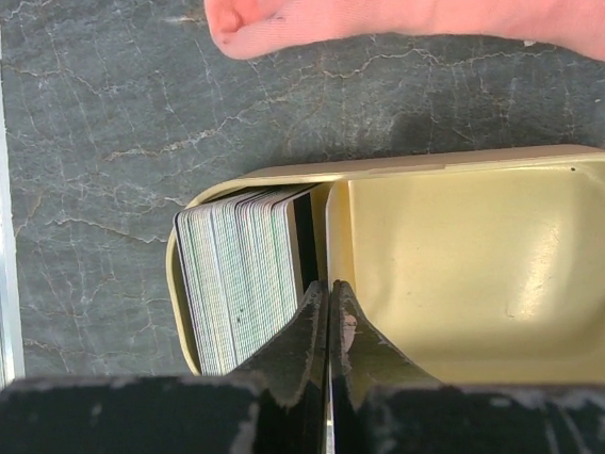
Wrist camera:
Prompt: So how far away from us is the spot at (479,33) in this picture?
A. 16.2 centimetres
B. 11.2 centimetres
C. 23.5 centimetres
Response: A

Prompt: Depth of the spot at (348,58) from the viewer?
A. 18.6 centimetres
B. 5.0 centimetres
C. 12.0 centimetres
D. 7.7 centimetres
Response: A

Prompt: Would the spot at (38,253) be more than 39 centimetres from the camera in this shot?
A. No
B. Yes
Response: A

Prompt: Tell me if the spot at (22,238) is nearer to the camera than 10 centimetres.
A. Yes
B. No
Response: B

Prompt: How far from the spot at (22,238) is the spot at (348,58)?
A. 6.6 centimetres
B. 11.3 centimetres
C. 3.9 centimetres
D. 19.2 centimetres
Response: D

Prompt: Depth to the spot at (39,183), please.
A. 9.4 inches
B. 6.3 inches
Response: A

